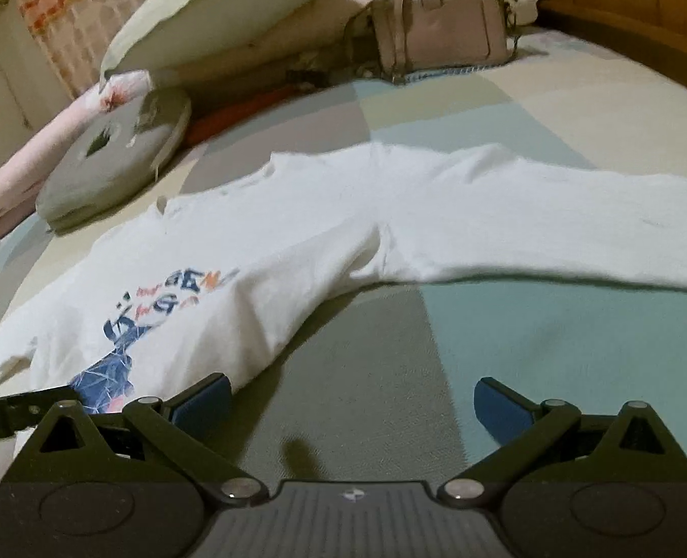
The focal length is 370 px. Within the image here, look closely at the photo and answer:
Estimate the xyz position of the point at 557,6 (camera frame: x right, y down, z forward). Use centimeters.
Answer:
(45.8, -59.9, 56.2)

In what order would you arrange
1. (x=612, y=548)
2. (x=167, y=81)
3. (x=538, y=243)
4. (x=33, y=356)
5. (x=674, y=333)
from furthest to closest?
1. (x=167, y=81)
2. (x=33, y=356)
3. (x=538, y=243)
4. (x=674, y=333)
5. (x=612, y=548)

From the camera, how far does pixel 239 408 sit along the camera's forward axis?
189 millimetres

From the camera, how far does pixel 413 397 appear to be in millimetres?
167

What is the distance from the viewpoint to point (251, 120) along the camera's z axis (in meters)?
0.56

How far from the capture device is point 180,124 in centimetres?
54.6

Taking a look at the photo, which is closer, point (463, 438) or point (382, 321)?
point (463, 438)

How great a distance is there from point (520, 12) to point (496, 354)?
0.73 meters

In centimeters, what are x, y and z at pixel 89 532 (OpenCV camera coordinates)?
(-3.9, 3.8, 3.8)

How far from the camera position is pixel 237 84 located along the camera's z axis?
639 millimetres

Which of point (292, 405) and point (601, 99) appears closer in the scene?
point (292, 405)

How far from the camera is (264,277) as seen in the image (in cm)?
21.5

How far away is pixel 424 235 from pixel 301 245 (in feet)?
0.25

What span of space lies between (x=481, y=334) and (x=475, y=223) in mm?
80

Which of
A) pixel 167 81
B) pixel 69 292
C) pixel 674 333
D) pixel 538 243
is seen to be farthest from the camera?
pixel 167 81

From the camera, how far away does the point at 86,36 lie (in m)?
1.66

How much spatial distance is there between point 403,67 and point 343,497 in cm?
58.8

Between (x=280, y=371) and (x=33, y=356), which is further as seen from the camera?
(x=33, y=356)

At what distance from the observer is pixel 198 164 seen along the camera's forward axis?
490 mm

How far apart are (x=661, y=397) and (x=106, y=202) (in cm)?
64.9

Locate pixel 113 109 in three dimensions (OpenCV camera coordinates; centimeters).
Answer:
(-48.7, -36.2, 63.4)

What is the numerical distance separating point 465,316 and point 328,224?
0.13 m

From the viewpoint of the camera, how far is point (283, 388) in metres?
0.19
